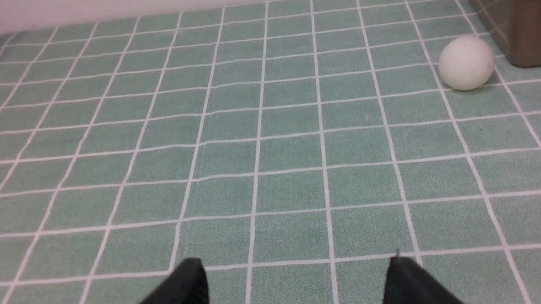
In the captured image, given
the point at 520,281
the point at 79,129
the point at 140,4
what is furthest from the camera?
the point at 140,4

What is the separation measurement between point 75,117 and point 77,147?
0.044 m

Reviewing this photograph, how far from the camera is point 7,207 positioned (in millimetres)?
351

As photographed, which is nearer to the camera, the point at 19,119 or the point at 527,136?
the point at 527,136

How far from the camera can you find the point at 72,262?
0.306 m

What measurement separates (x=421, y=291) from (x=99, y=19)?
548 mm

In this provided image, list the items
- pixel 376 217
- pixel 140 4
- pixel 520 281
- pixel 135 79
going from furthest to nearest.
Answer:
pixel 140 4, pixel 135 79, pixel 376 217, pixel 520 281

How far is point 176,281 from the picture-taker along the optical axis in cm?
10.0

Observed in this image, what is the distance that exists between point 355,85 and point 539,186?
0.162m

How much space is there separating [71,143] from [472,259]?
0.996 feet

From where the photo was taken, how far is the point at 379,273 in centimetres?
27.1

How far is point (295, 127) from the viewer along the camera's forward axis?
379 mm

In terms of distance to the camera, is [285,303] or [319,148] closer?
[285,303]

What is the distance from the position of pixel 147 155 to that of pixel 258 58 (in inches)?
5.83

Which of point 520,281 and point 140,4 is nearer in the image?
point 520,281

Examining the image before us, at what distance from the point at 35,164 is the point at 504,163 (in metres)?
0.336

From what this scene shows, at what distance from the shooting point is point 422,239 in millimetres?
286

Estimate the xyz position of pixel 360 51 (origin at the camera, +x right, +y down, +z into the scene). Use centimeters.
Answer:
(8.1, -9.0, 45.0)

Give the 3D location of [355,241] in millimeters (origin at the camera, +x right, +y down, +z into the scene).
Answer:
(50, 53, 290)

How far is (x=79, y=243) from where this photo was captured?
0.317 meters

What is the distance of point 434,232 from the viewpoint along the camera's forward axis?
28.8 centimetres

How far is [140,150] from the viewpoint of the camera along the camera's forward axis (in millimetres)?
381

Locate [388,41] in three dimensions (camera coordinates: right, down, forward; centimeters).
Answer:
(10.8, -10.1, 45.8)
